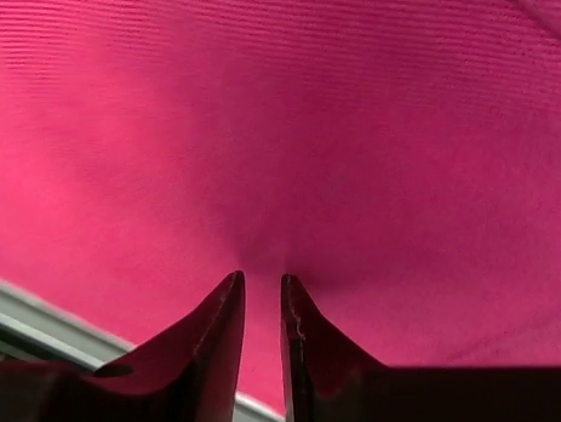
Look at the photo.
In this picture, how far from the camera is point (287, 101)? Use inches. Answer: 4.3 in
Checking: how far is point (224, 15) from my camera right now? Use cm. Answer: 10.0 cm
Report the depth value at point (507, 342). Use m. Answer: 0.148 m
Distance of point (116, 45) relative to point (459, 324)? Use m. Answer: 0.126 m
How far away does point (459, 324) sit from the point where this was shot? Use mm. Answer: 149 mm
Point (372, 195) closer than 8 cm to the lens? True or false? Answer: false
